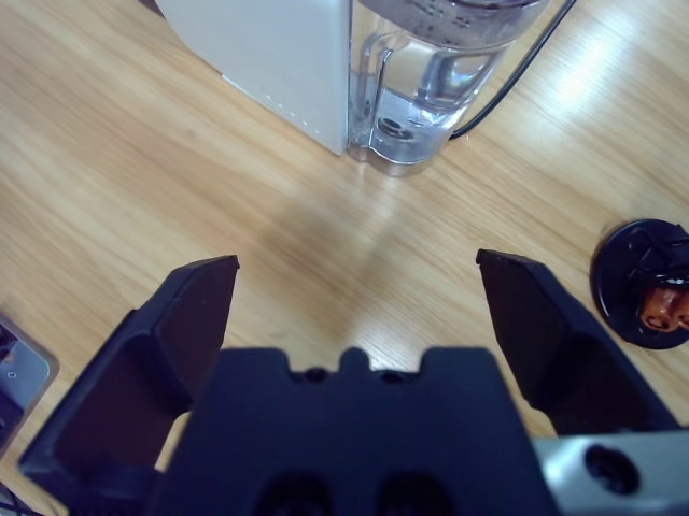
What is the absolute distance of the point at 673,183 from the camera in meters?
0.281

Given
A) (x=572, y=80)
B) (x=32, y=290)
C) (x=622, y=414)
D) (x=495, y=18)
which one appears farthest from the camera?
(x=572, y=80)

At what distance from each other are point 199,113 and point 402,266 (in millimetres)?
216

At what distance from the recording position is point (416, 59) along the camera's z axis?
5.68 inches

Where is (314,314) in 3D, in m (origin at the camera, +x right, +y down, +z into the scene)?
(-0.032, 0.034, 0.261)

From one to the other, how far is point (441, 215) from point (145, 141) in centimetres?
25.8

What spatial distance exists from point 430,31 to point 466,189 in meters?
0.165

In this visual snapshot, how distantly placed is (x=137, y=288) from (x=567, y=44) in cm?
43.6

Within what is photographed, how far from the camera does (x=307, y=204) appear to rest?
0.881 ft

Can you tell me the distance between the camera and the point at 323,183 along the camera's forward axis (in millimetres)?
271

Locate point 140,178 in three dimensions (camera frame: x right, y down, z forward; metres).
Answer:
(-0.177, -0.079, 0.265)

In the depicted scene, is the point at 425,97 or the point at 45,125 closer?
the point at 425,97

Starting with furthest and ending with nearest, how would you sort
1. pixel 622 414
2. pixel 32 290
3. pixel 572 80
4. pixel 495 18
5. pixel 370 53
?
pixel 572 80
pixel 32 290
pixel 370 53
pixel 495 18
pixel 622 414

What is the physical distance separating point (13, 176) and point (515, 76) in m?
0.442

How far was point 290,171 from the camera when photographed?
0.270 metres

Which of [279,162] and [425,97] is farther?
[279,162]

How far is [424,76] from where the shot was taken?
15.3cm

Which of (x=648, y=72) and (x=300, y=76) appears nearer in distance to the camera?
(x=300, y=76)

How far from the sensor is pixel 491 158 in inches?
10.93

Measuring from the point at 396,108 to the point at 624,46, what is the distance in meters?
0.282

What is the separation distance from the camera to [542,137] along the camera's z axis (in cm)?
28.1

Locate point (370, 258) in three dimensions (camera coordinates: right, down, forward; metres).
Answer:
(0.014, -0.012, 0.267)

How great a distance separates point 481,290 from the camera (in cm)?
26.8
